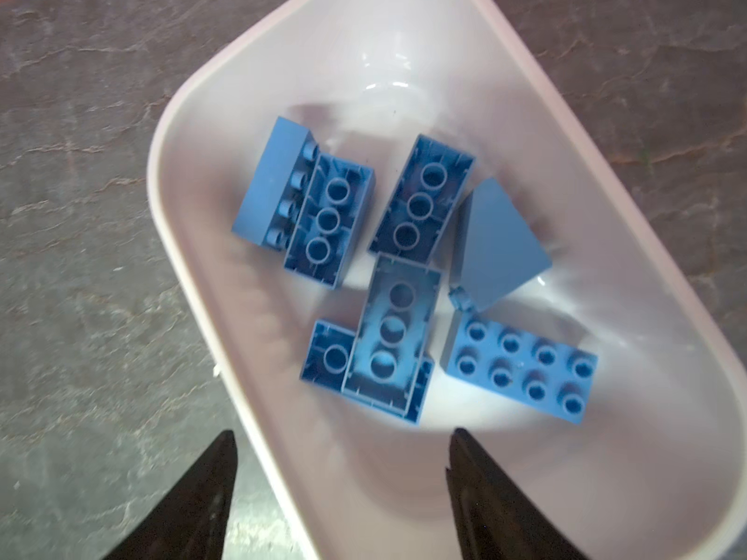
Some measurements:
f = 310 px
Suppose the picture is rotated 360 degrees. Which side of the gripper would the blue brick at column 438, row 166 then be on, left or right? right
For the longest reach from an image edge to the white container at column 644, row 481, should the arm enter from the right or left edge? left
